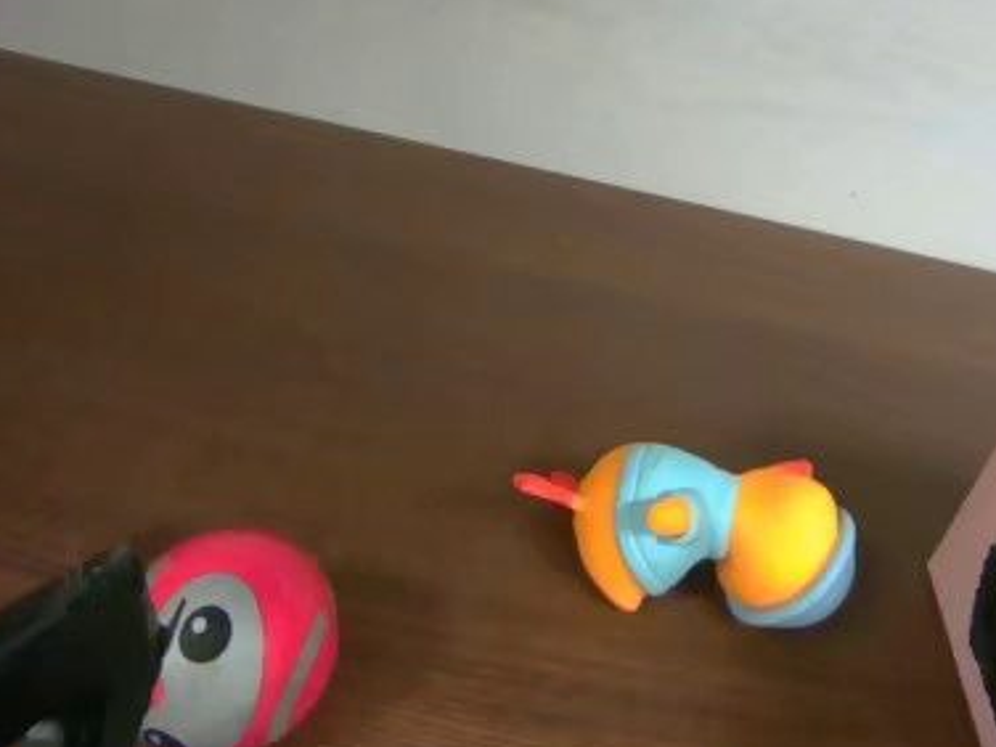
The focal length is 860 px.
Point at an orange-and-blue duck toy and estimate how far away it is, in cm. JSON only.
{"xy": [668, 512], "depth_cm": 28.2}
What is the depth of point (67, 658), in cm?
7.9
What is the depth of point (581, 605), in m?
0.303
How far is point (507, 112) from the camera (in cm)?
61.0
